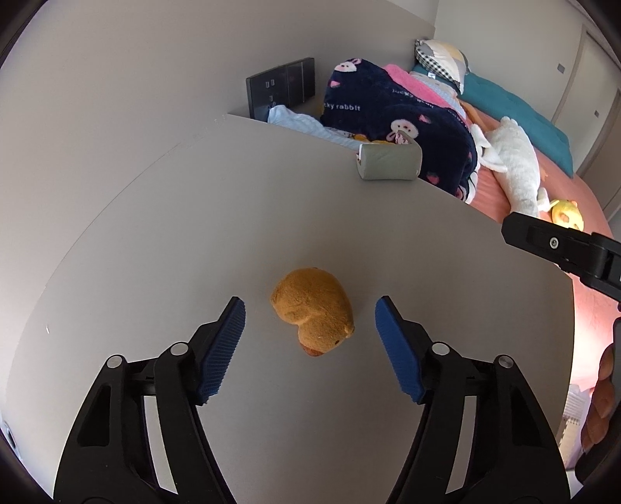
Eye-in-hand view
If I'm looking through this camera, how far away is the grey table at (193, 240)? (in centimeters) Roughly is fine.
16
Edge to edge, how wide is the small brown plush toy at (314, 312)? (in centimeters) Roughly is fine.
4
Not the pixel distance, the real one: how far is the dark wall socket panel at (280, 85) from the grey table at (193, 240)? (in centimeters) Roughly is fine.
30
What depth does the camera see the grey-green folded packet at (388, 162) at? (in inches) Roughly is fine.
7
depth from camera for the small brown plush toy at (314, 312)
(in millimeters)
111
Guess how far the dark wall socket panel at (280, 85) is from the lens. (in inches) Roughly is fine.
13
